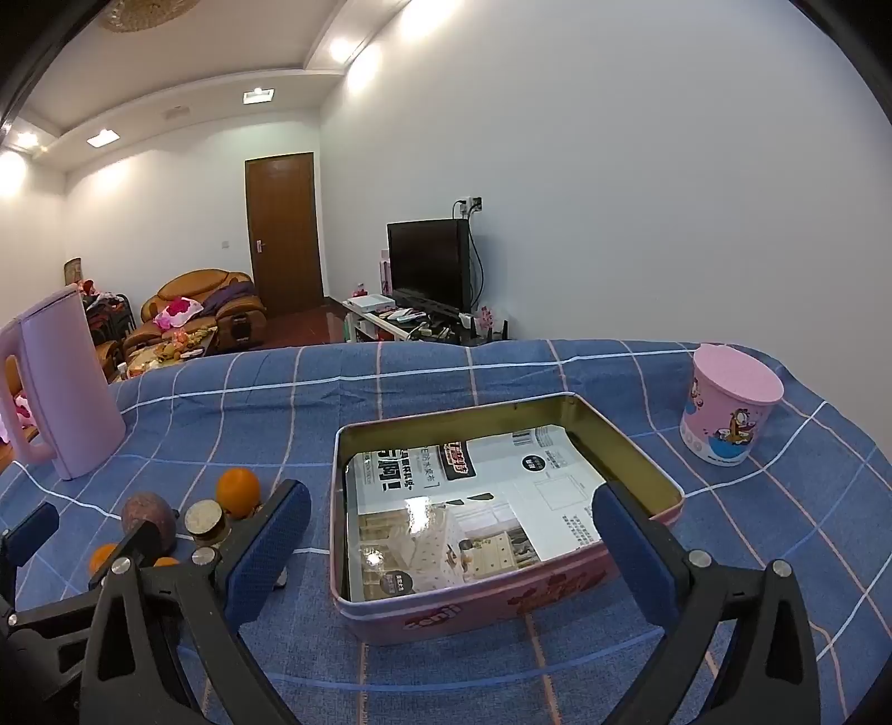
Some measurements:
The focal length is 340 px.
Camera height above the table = 18 cm
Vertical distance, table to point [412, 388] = 3 cm
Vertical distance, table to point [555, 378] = 4 cm
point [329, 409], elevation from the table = 2 cm
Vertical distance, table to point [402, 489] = 0 cm
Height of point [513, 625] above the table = 0 cm
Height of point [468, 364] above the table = 5 cm
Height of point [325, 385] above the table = 4 cm
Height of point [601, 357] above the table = 5 cm
